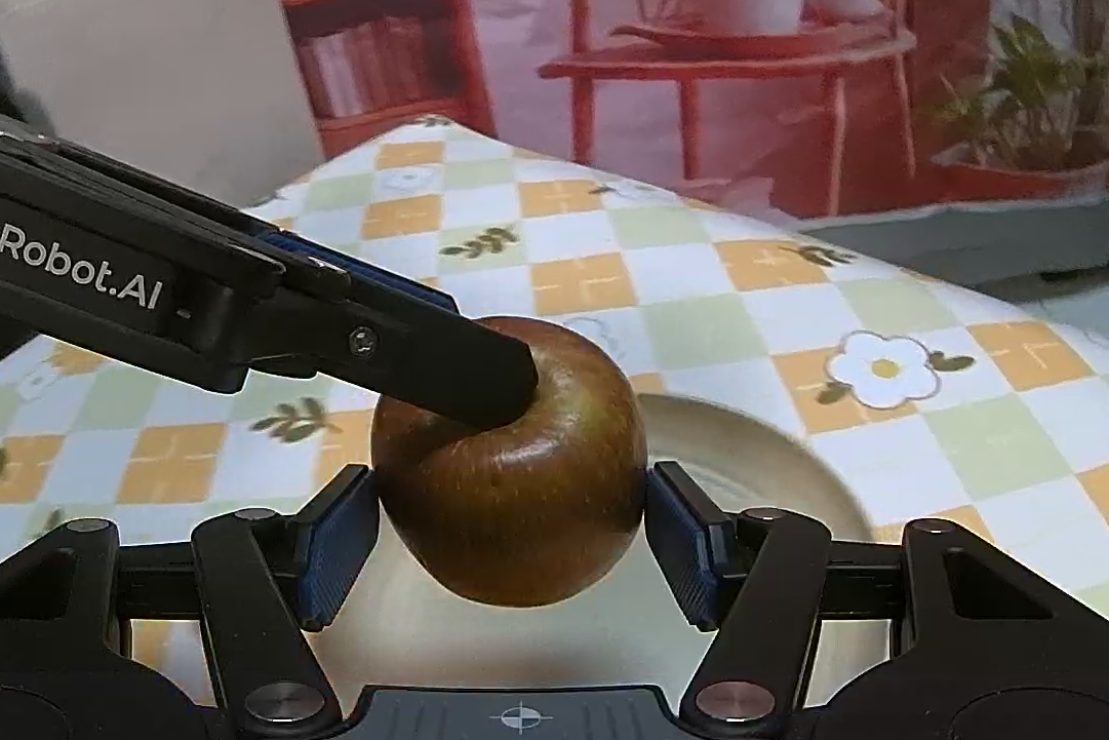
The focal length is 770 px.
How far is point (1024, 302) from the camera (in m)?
1.028
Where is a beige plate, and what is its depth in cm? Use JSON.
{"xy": [401, 629], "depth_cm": 26.0}
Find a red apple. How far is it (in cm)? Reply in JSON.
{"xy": [521, 513], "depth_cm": 13.0}
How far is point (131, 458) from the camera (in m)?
0.365
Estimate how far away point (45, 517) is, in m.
0.335
